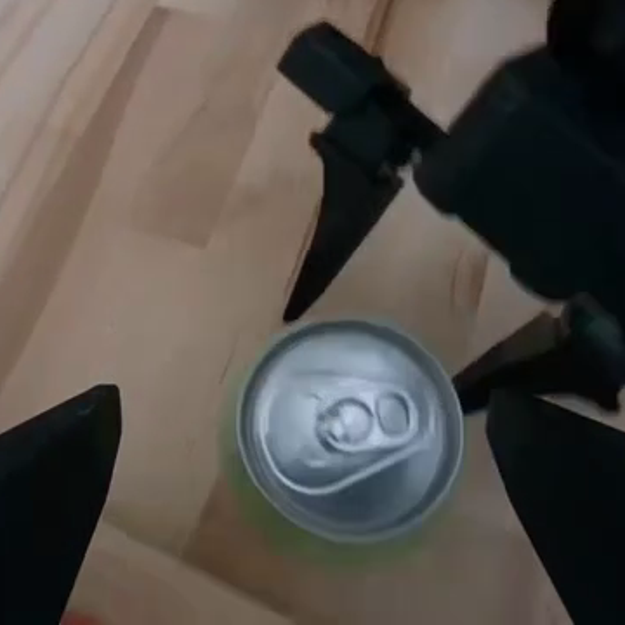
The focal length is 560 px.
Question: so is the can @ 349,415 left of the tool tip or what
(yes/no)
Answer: no

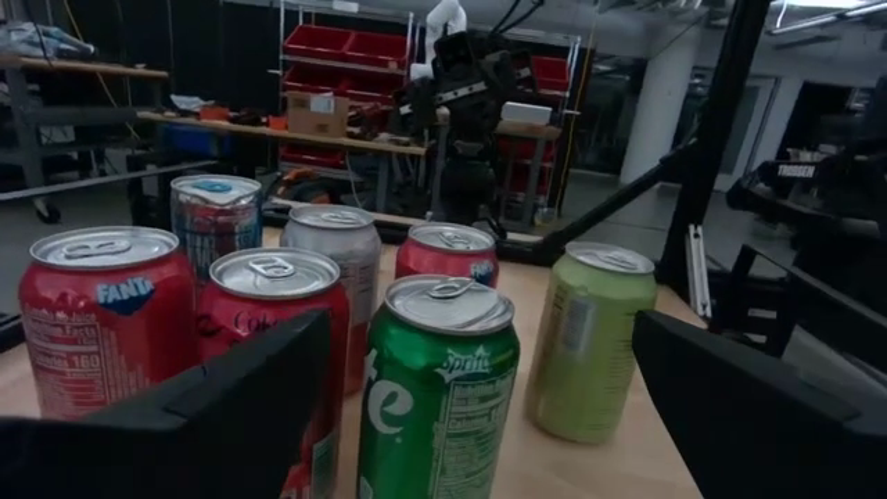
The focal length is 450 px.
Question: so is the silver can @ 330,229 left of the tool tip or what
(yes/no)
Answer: yes

